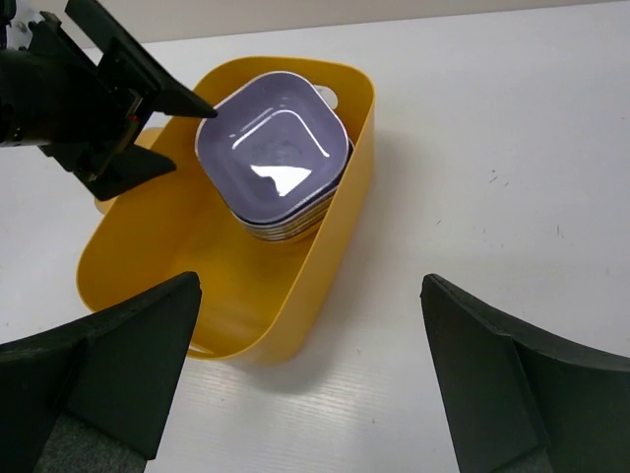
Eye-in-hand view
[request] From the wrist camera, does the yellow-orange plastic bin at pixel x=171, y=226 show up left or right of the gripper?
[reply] Left.
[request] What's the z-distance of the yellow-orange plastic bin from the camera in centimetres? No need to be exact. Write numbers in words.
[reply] Forty-three centimetres.
